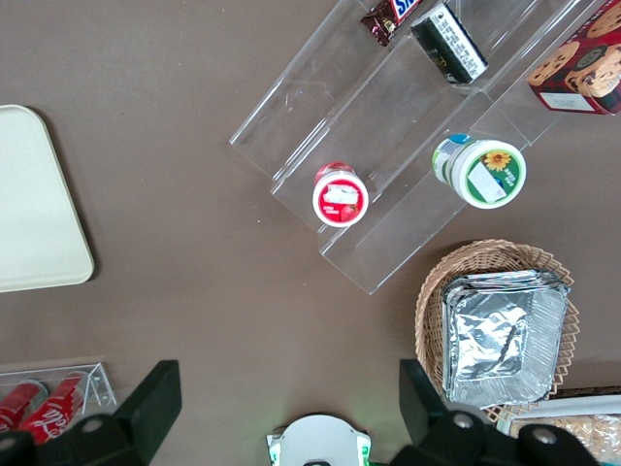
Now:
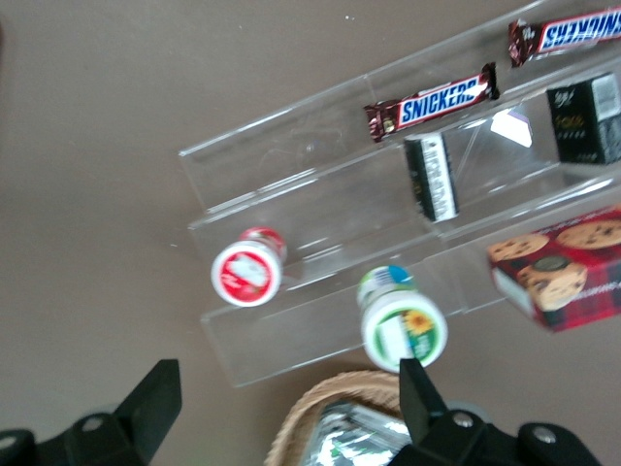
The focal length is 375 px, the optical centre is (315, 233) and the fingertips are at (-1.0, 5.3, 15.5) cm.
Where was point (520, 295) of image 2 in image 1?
[574, 99]
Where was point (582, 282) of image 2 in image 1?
out of view
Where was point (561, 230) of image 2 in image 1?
[587, 28]
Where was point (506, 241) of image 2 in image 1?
[541, 65]
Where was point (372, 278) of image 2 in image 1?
[440, 153]
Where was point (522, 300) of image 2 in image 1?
[577, 102]
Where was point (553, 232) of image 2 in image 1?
[581, 34]
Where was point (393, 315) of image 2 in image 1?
[475, 164]
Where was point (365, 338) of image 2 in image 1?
[461, 193]
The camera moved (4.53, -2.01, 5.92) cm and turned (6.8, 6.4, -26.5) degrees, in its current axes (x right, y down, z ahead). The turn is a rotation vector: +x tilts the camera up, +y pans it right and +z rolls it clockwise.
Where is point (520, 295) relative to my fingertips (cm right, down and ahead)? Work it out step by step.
Match in image 1: (574, 99)
Lens distortion: small
Without the rotation = (574, 99) rotated by (-6.8, -6.4, 26.5) degrees = (533, 261)
Parallax in y = 261 - 295 = -34 px
Pixels from centre = 261 - 233 = 28 px
Depth = (focal length * move down - pixels from centre * move ahead) / parallax = (375 * (-2.01) - 28 * 5.92) / (-34) = (-753.75 - 165.76) / (-34) = -919.51 / (-34) = 27.0 cm
Right of the camera ~ 14.9 cm
Down from the camera ~ 4.5 cm
From the fingertips = (right, down, depth) - fingertips = (14.9, 4.5, 27.0) - (-1.0, 5.3, 15.5) = (15.9, -0.8, 11.5) cm
Between the fingers? no
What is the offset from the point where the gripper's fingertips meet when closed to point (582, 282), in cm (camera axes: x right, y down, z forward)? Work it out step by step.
Match in image 1: out of view, so can't triangulate
Depth by eye ~ 24.2 cm
Right of the camera ~ 17.5 cm
Down from the camera ~ 3.2 cm
From the fingertips = (right, down, depth) - fingertips = (17.5, 3.2, 24.2) - (-1.0, 5.3, 15.5) = (18.5, -2.1, 8.7) cm
Between the fingers? no
